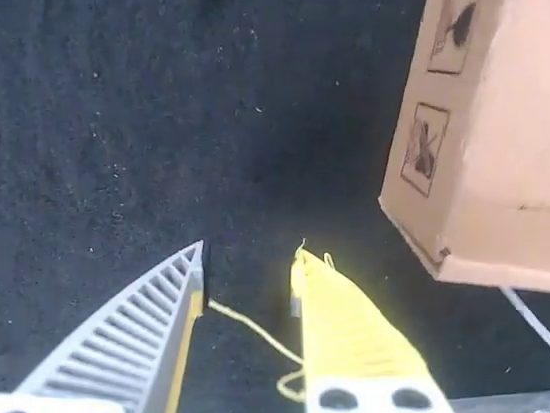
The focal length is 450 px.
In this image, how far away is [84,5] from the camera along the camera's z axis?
13.6 cm

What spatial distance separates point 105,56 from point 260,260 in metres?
0.086

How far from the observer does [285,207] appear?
0.160 metres

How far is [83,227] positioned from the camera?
0.159 metres

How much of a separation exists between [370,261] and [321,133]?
0.166 ft

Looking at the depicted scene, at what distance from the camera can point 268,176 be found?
156 mm

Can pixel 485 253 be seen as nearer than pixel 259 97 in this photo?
Yes

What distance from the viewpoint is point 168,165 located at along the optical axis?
15.3 centimetres

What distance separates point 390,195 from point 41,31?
121mm

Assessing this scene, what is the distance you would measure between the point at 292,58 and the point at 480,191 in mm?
79

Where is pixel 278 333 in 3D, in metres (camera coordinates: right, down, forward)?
(0.001, 0.048, 0.175)

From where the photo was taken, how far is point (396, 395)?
7.9 cm

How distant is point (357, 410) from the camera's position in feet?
0.246

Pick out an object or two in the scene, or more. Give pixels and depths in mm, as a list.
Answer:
- black table (98, 108): 146 mm
- cardboard box (508, 108): 153 mm

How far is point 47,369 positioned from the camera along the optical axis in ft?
0.265

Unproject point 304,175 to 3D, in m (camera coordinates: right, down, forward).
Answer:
(0.010, -0.011, 0.156)

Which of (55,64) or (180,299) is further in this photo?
(55,64)

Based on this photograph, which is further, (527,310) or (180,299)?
(527,310)
